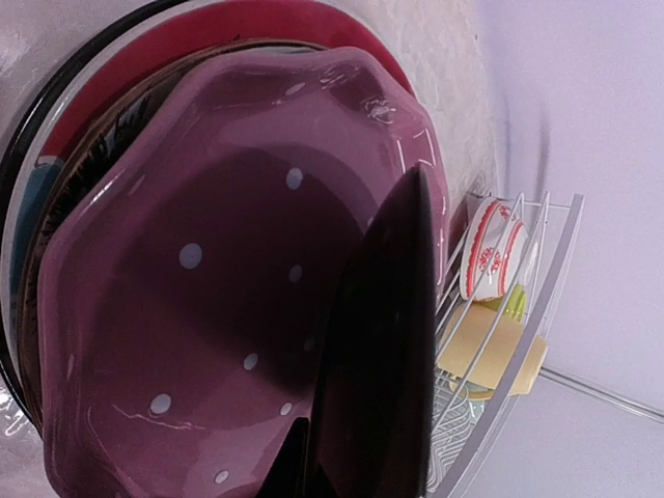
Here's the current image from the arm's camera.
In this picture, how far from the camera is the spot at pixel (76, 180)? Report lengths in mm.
I'd say 62 mm.
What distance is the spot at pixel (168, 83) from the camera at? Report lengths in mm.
71 mm from the camera.
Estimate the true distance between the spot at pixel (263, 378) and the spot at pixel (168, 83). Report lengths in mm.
About 97 mm.
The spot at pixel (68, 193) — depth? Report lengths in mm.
Looks like 61 mm.
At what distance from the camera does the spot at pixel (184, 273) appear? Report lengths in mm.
About 89 mm.
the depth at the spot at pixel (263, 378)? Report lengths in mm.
Around 121 mm.
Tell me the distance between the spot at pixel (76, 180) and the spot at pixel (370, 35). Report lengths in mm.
That's roughly 120 mm.
